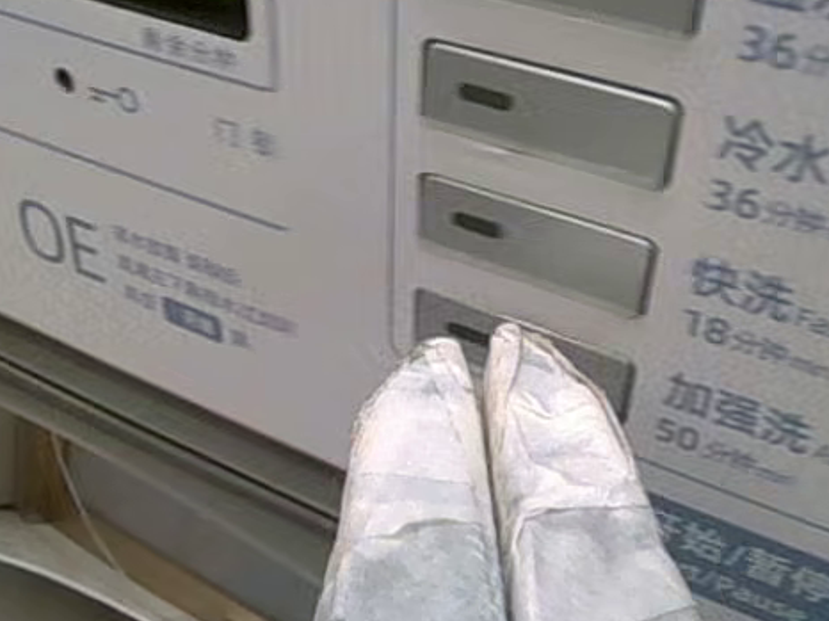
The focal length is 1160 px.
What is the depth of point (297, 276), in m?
0.153
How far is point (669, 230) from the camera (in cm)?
12.0
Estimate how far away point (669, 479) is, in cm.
14.0
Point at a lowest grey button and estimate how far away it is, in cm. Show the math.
Location: (541, 109)
Endpoints: (424, 79), (673, 147)
Span in pixels = √((673 − 424)² + (147 − 79)²) = 258 px
Physical span ≈ 2.8 cm
Depth = focal length × physical span / span in pixels = 1160 × 2.8 / 258 = 12.6 cm
